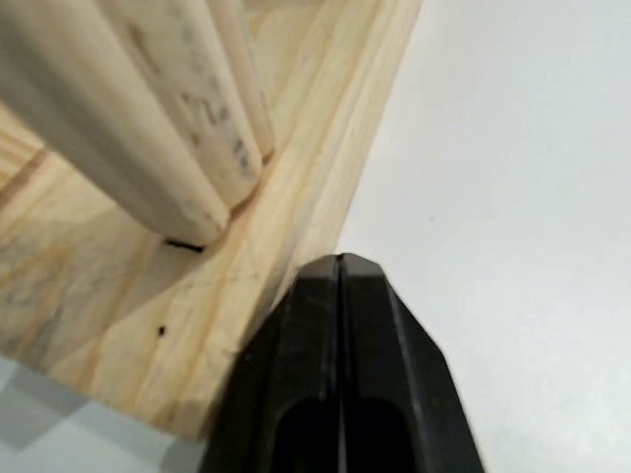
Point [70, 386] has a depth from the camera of 8 cm.
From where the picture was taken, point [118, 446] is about 9 cm away.
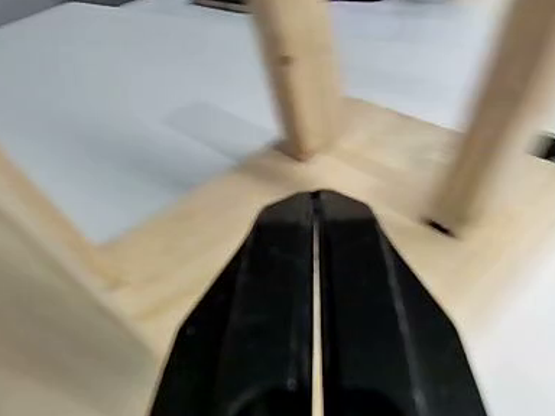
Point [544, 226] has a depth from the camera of 19 cm.
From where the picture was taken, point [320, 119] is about 26 cm away.
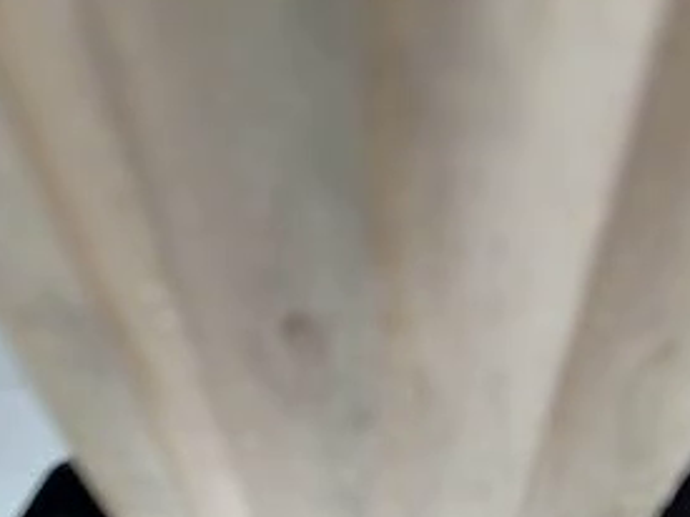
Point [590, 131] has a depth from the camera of 4 cm.
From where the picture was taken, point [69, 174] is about 5 cm away.
